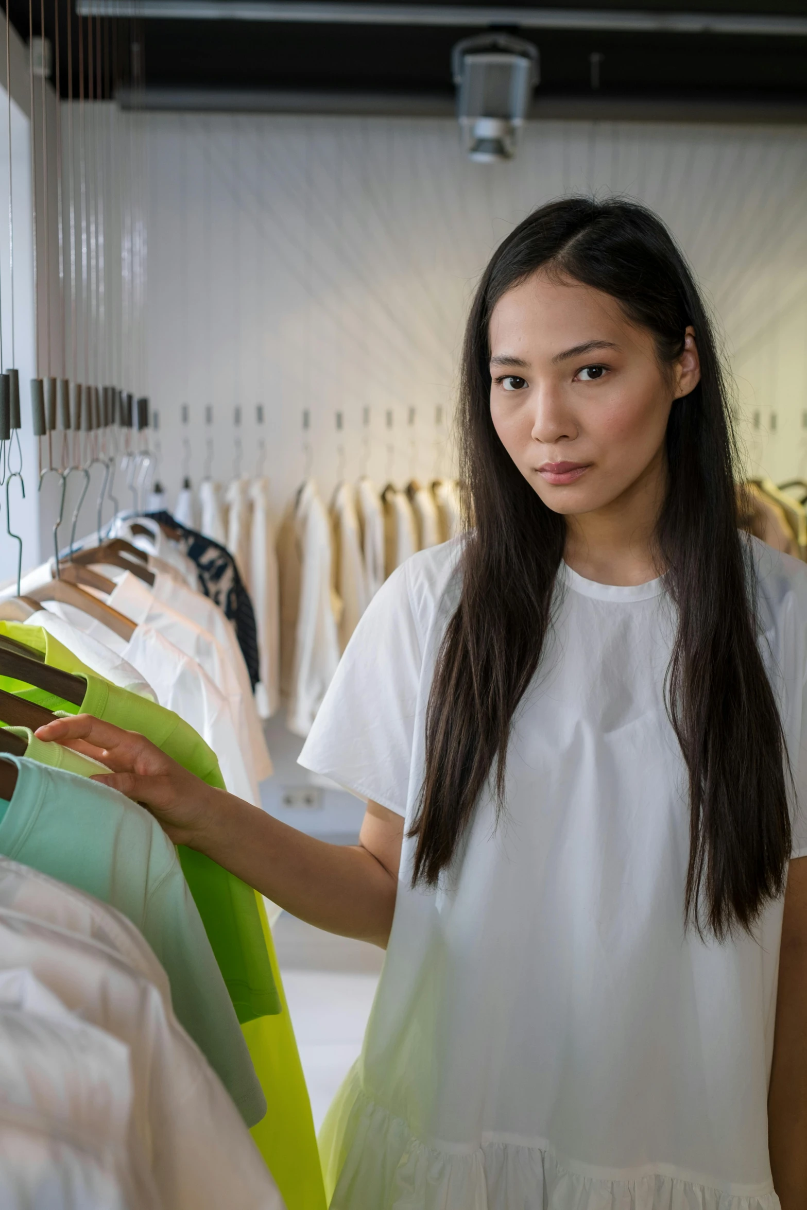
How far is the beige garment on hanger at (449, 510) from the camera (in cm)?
304.1
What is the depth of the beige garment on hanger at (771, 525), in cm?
279.5
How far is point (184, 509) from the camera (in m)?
3.014
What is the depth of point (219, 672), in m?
1.791
